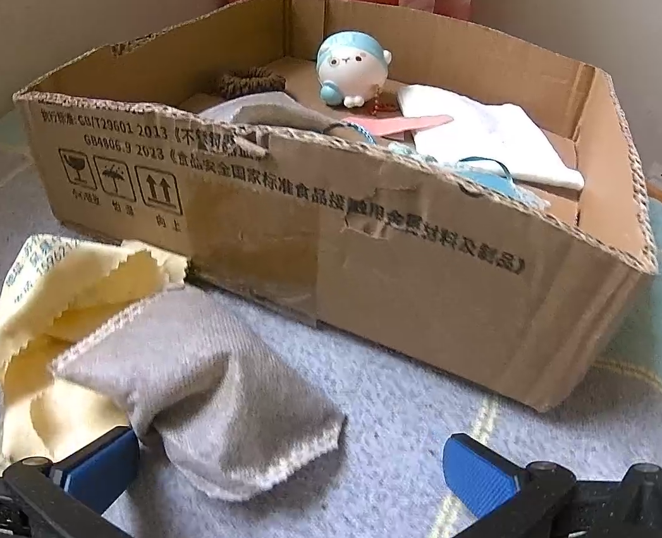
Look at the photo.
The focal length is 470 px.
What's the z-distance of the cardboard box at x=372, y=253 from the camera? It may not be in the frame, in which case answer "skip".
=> That's 14.5 cm.
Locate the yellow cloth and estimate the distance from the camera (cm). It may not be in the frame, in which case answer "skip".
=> x=68, y=297, 15.7 cm
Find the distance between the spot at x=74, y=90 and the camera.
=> Somewhere near 19.9 cm.
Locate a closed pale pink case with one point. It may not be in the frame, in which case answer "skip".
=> skip
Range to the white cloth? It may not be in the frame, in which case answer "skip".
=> Its depth is about 26.0 cm.
